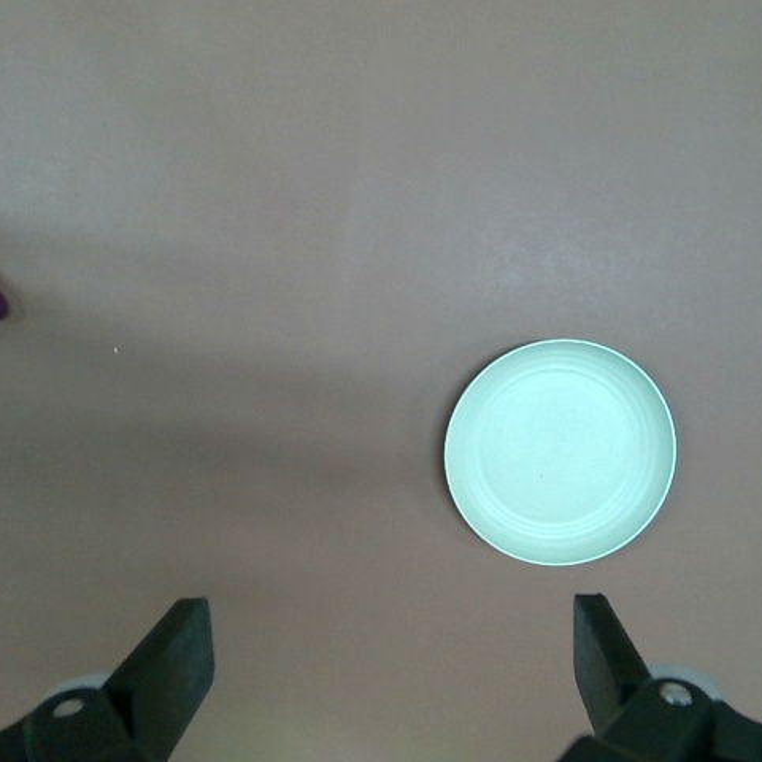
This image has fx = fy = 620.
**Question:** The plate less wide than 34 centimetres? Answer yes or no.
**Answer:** Yes.

